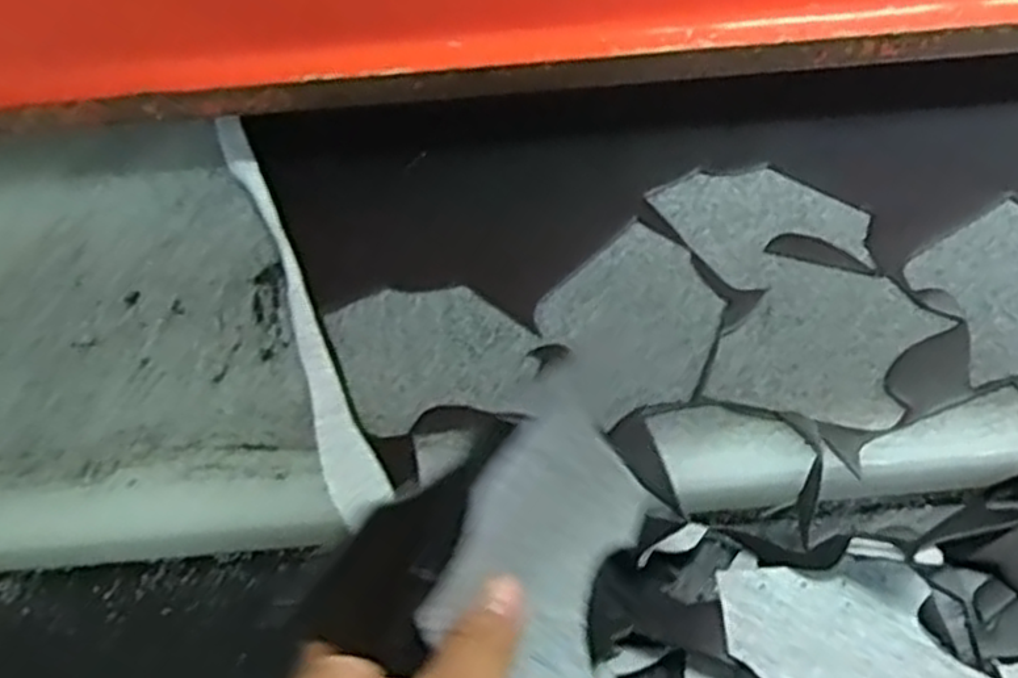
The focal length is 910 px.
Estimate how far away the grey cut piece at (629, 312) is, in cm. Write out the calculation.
Opposite edges: (540, 391), (690, 260)
Actual span ≈ 11.6 cm
Apparent span = √((690 − 540)² + (391 − 260)²) = 199 px
Depth = focal length × actual span / apparent span = 910 × 11.6 / 199 = 53.0 cm
